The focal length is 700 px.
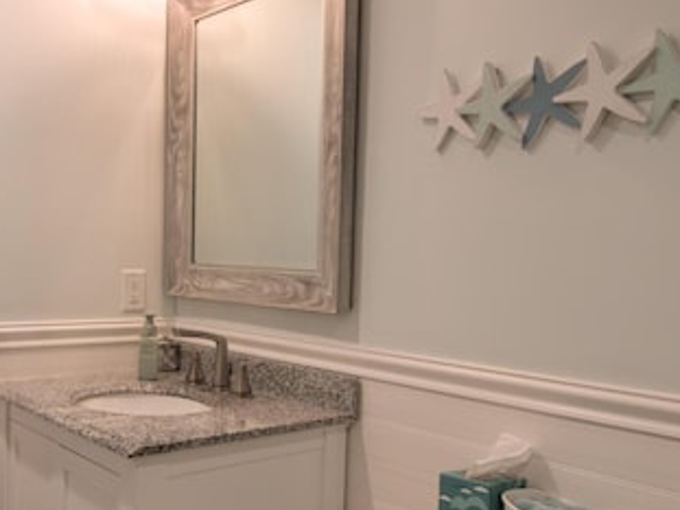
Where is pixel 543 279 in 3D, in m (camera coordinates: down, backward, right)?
(0.05, -1.35, 0.38)

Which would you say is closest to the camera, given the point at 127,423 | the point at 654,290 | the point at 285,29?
the point at 654,290

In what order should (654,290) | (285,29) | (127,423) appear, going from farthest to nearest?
(285,29) → (127,423) → (654,290)

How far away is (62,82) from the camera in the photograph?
2.01 metres

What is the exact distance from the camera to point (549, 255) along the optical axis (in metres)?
1.35

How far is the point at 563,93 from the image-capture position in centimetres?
133

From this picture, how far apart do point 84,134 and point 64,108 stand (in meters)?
0.09

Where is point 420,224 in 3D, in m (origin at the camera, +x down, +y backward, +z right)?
(-0.06, -1.56, 0.17)

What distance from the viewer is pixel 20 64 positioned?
1.93 metres

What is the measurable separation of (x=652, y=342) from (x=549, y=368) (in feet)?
0.63

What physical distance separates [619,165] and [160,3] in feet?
5.04

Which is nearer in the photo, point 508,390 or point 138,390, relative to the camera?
point 508,390

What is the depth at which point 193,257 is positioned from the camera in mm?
2099

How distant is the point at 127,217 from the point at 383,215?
2.99 ft

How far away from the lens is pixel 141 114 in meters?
2.17

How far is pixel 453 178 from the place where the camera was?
1.51 m

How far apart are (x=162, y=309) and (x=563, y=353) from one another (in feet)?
4.38

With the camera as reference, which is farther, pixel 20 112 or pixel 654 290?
pixel 20 112

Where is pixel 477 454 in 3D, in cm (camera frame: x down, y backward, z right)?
(40, -143, 28)

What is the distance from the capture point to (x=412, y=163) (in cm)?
159

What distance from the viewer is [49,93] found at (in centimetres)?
198

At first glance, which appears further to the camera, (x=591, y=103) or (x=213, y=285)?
(x=213, y=285)

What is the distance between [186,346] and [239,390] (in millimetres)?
323
